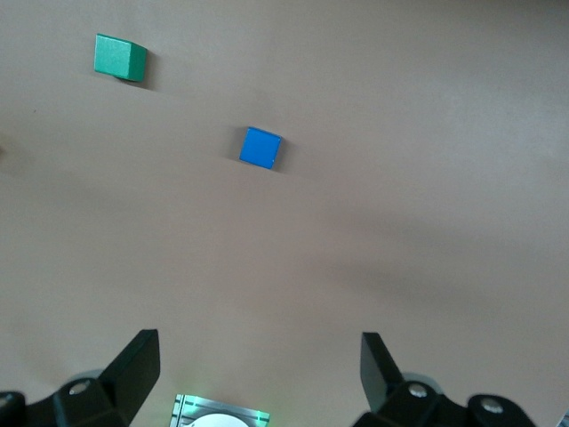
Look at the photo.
In the frame, the green cube at (119, 58) relative to the blue cube at (260, 150) is on the left.
The blue cube at (260, 150) is the target; the vertical direction the green cube at (119, 58) needs to travel in the image is down.
